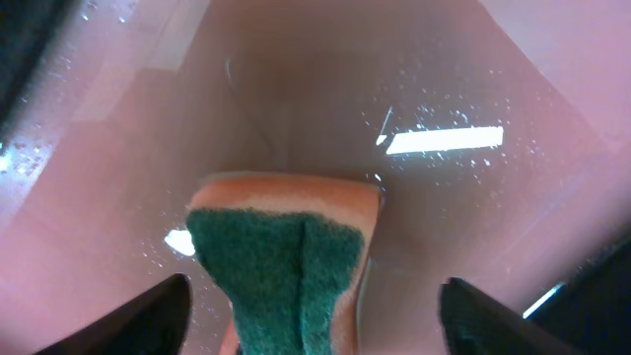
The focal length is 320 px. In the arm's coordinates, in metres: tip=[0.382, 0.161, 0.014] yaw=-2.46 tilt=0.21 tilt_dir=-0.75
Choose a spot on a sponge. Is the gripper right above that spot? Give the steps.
Sponge: pixel (281, 227)
Where the gripper would land: (313, 292)
Offset right in the image ≈ -0.008 m
Offset up in the image ≈ 0.025 m
Image right, in the arm's axes = (cos(yaw), sin(yaw)) = (cos(-2.46), sin(-2.46)) = (-0.777, -0.630)
Image up, in the arm's axes = (-sin(yaw), cos(yaw)) = (0.630, -0.777)
Move = offset right × image right + offset up × image up = -0.008 × (-0.777, -0.630) + 0.025 × (0.630, -0.777) = (0.022, -0.014) m
New position = tip + move = (0.382, 0.161) + (0.022, -0.014) = (0.404, 0.147) m
Distance to move = √(0.022² + (-0.014)²) = 0.026 m
Lined up (within 0.02 m)? 0.026 ≥ 0.02, so no
